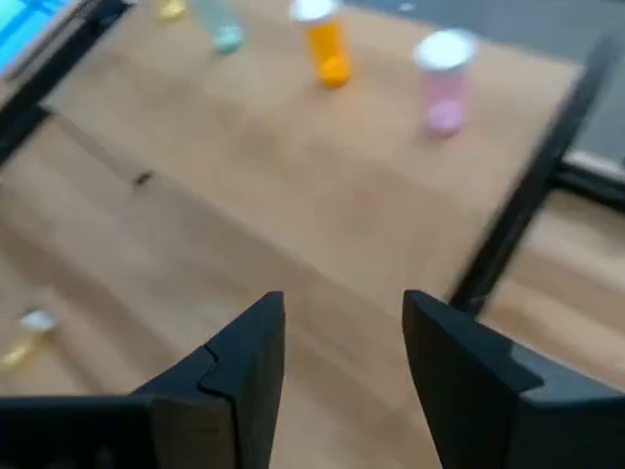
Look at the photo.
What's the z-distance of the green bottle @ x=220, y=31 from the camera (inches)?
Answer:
13.8
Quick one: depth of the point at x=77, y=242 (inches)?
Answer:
19.8
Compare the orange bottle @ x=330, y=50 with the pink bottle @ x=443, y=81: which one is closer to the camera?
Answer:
pink bottle
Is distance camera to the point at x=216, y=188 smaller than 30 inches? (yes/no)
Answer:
Yes
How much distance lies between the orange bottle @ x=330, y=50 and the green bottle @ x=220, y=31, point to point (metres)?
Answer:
0.126
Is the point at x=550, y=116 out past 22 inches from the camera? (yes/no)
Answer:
No
